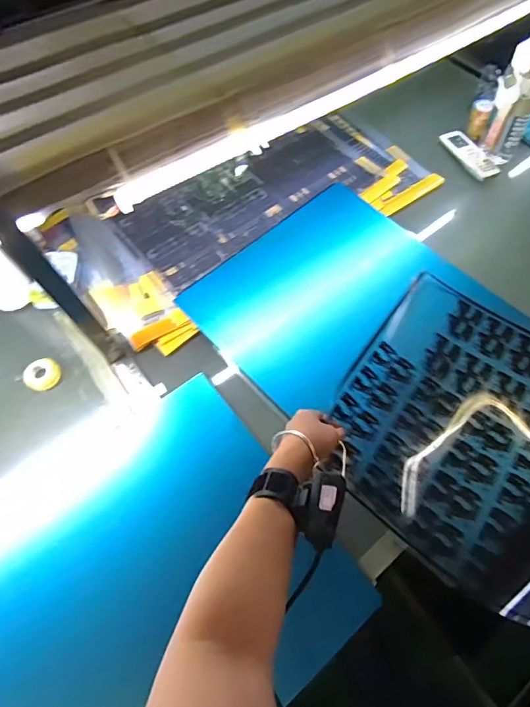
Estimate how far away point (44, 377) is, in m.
0.671
